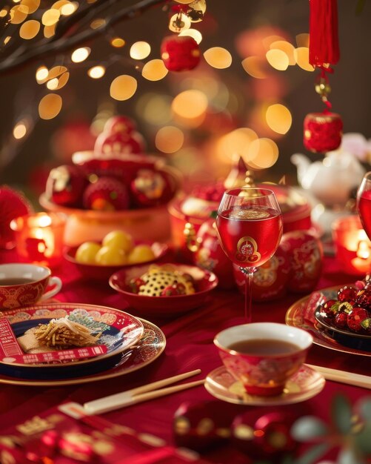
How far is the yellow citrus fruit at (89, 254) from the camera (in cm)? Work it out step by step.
Edge pixels: (75, 260), (100, 245)
True span ≈ 4.1 cm
Apparent span = √((100 − 75)² + (260 − 245)²) = 29 px
Focal length ≈ 1040 px
Distance = focal length × true span / apparent span = 1040 × 4.1 / 29 = 147.0 cm
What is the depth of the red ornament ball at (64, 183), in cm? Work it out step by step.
Edge pixels: (45, 185), (87, 185)
True span ≈ 6.6 cm
Apparent span = 87 − 45 = 42 px
Distance = focal length × true span / apparent span = 1040 × 6.6 / 42 = 163.4 cm
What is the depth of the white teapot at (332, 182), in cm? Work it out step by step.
Edge pixels: (297, 171), (365, 171)
True span ≈ 10.9 cm
Apparent span = 365 − 297 = 68 px
Distance = focal length × true span / apparent span = 1040 × 10.9 / 68 = 166.7 cm
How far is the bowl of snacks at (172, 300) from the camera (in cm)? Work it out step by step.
Edge pixels: (109, 285), (217, 285)
True span ≈ 13.9 cm
Apparent span = 217 − 109 = 108 px
Distance = focal length × true span / apparent span = 1040 × 13.9 / 108 = 133.9 cm
